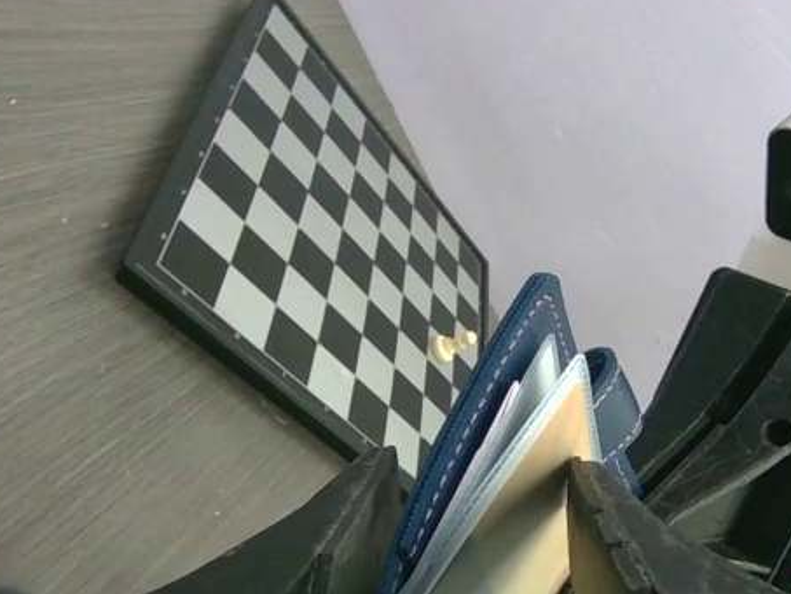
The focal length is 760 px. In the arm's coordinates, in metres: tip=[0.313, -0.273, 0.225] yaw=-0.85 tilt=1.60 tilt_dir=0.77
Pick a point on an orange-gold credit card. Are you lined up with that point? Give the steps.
Orange-gold credit card: at (522, 538)
Where the gripper would land if lowered vertically: (476, 466)
Error right in the image ≈ 0.010 m
Error up in the image ≈ -0.013 m
Image right, in the arm's axes = (cos(yaw), sin(yaw)) = (cos(-0.85), sin(-0.85)) = (0.660, -0.751)
Image up, in the arm's axes = (-sin(yaw), cos(yaw)) = (0.751, 0.660)
Move = error right * image right + error up * image up = 0.010 * (0.660, -0.751) + (-0.013) * (0.751, 0.660) = (-0.003, -0.016) m
Target = tip + move = (0.313, -0.273) + (-0.003, -0.016) = (0.310, -0.289) m
Distance to move = sqrt((-0.003)^2 + (-0.016)^2) = 0.016 m
Lined up (within 0.02 m)? 0.016 < 0.02, so yes
